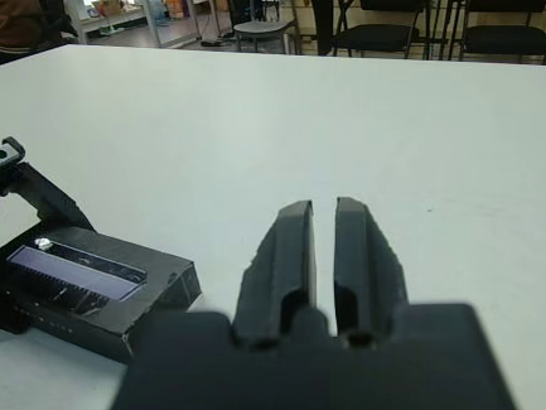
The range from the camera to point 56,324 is 18.3 cm.
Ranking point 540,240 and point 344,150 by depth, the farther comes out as point 344,150.
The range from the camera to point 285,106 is 40.0 cm.
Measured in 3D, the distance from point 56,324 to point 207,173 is 15.1 cm.
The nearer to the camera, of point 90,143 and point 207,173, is point 207,173.
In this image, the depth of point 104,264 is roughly 19.3 cm.
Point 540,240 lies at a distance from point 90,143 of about 37.5 cm.
